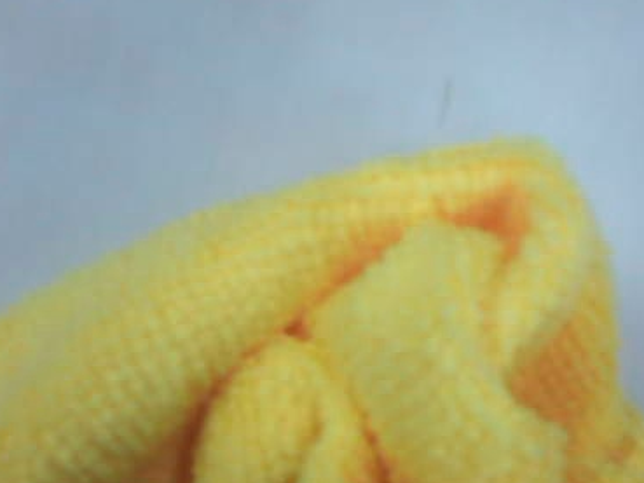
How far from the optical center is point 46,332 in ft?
0.34

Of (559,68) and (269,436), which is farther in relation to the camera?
(559,68)

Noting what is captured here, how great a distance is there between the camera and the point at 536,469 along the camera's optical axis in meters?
0.09

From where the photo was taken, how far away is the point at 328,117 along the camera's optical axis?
0.378ft

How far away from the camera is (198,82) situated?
11.5cm

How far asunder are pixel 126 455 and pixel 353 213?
41mm

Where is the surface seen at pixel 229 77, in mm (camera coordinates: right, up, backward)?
(-13, 24, -116)

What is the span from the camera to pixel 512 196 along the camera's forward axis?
0.357 feet

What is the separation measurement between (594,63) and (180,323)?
7.2 centimetres

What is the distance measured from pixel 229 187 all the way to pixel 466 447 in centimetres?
4.9

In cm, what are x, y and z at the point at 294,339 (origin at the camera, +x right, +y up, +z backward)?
(-0.4, -1.3, -10.6)

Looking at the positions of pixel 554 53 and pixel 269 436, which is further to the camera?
pixel 554 53

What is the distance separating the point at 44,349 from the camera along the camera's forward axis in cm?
10.3

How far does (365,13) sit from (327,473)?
2.61 inches

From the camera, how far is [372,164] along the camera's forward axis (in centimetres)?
11.2

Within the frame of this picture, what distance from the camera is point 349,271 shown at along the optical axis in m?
0.11

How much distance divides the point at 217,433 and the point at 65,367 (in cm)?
2.0

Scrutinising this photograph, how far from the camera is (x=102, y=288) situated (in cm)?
10.5

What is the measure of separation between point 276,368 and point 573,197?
46mm

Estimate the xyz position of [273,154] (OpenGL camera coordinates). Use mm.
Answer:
(-7, 13, -114)
